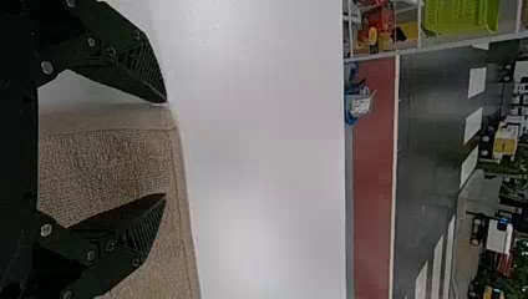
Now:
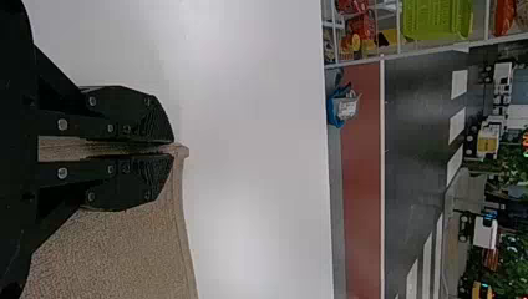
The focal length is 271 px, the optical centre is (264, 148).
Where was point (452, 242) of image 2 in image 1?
[464, 245]
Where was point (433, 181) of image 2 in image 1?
[447, 182]
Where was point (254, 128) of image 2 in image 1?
[265, 125]
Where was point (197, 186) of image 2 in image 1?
[198, 190]
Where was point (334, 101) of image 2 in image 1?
[347, 97]
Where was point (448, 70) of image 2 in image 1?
[467, 67]
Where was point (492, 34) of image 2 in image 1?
[523, 27]
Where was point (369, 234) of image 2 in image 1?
[378, 235]
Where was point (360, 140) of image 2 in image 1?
[372, 138]
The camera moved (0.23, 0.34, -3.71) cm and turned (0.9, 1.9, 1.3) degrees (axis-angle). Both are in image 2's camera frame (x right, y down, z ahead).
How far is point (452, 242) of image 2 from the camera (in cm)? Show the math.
Same point in image 1: (464, 245)
Lens distortion: small
Corrected for the turn = (464, 245) rotated by (-0.9, -1.9, -1.3) degrees = (454, 243)
Parallax in x = 454 - 452 = 2 px, too small to triangulate
Depth by eye ≈ 625.4 cm
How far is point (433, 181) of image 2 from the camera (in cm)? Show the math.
Same point in image 1: (447, 182)
Lens distortion: small
Corrected for the turn = (447, 182) rotated by (-0.9, -1.9, -1.3) degrees = (435, 182)
Parallax in x = 435 - 433 = 2 px, too small to triangulate
Depth by eye ≈ 475.9 cm
